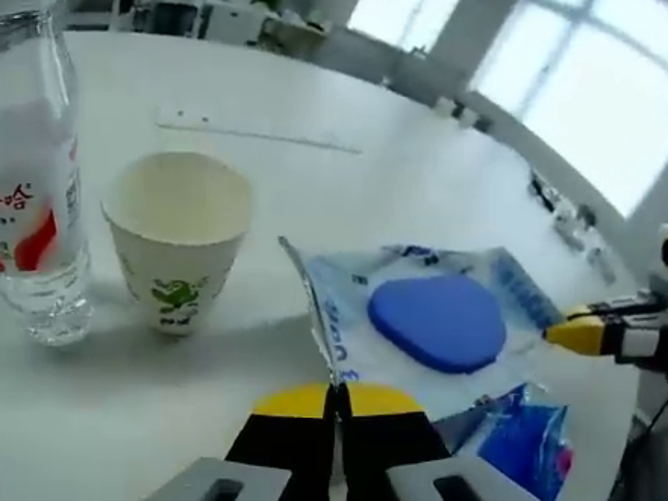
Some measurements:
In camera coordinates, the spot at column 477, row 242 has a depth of 41.7 cm.
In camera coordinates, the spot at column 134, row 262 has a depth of 11.5 cm.
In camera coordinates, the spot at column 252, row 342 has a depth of 18.2 cm.
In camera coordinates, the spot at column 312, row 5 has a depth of 421.7 cm.
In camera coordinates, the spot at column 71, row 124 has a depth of 8.1 cm.
